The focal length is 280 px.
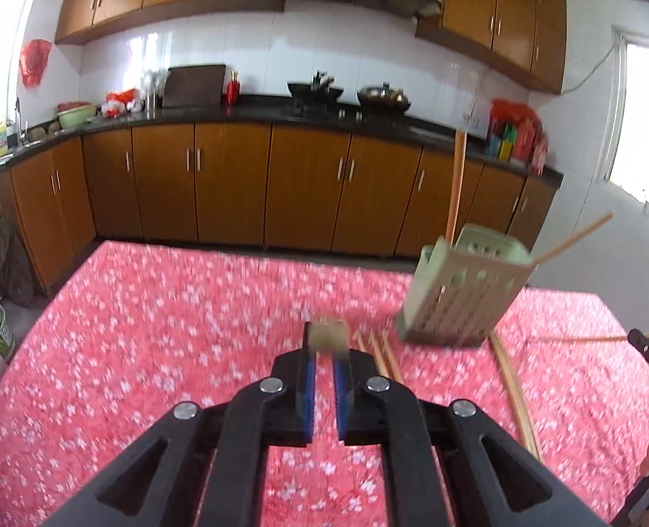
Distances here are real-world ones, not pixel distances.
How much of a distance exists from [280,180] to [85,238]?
123.1cm

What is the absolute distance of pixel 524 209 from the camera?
145.6 cm

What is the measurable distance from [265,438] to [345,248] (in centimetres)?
149.6

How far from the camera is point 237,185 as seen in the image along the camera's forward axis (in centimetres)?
127.4

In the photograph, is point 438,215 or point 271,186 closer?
point 271,186

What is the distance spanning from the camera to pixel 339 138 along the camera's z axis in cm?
119.5

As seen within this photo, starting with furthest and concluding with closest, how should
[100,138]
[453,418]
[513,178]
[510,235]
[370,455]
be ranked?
[510,235] > [513,178] > [100,138] > [370,455] > [453,418]

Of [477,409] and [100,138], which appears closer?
[477,409]

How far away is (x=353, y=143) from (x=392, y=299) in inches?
40.61

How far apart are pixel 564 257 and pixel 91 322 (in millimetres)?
2181

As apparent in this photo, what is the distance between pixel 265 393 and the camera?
0.073 metres

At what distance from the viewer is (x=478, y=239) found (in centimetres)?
29.4

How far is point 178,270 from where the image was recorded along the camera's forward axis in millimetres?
357

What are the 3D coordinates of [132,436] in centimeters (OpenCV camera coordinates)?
(-16.6, 15.0, 16.3)

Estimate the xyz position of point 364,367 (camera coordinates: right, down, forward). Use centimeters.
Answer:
(1.4, 3.6, 9.1)

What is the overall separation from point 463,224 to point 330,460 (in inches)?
62.86

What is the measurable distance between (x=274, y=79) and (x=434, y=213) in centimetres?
125.8

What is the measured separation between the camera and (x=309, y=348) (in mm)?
99

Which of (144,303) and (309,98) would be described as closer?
(144,303)

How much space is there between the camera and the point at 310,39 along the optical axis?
130.7cm

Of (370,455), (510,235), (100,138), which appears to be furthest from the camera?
(510,235)

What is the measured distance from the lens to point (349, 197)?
1.369 meters

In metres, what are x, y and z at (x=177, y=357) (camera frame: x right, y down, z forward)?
(-0.151, 0.097, 0.247)
